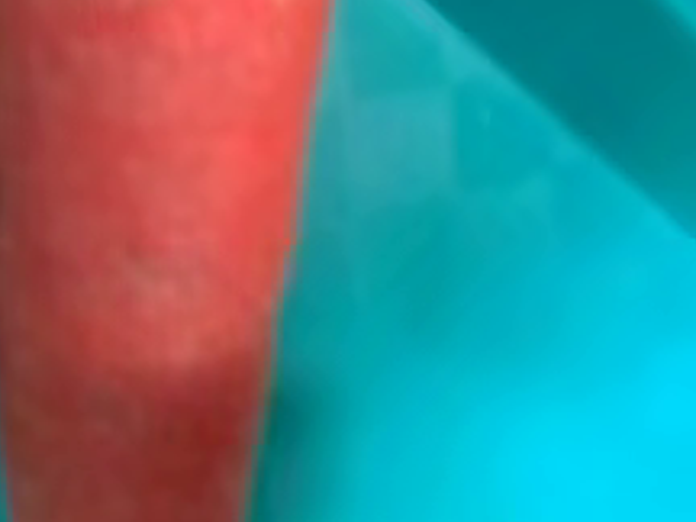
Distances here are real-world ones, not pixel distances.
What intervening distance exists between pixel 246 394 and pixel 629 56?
0.06m

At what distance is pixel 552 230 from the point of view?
0.437 ft

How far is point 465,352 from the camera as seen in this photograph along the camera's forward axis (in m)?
0.13

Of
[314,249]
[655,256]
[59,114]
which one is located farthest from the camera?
[655,256]

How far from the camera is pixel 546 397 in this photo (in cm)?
13.9

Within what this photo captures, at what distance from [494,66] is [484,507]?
0.06 metres

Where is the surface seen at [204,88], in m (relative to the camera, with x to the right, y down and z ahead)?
(-0.010, -0.012, 0.076)

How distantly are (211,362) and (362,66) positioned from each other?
4.4 cm

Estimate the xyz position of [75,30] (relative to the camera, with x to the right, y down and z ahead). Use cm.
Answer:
(-1.9, -1.6, 7.1)

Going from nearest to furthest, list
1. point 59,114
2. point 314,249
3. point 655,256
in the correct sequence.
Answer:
1. point 59,114
2. point 314,249
3. point 655,256

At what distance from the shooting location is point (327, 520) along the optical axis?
130 millimetres

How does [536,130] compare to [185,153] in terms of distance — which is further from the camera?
[536,130]

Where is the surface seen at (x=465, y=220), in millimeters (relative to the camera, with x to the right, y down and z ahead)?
(13, -5, 127)

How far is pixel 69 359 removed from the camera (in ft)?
0.27

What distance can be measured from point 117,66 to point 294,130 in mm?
17

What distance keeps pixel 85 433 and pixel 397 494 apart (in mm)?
56

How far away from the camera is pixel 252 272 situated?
3.36 inches

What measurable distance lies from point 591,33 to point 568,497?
6.0 cm

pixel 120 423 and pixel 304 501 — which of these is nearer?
pixel 120 423

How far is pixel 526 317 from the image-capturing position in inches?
5.31

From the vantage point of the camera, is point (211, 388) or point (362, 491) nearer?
point (211, 388)

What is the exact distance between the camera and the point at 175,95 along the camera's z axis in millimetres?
75

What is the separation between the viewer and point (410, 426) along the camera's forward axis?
131 millimetres
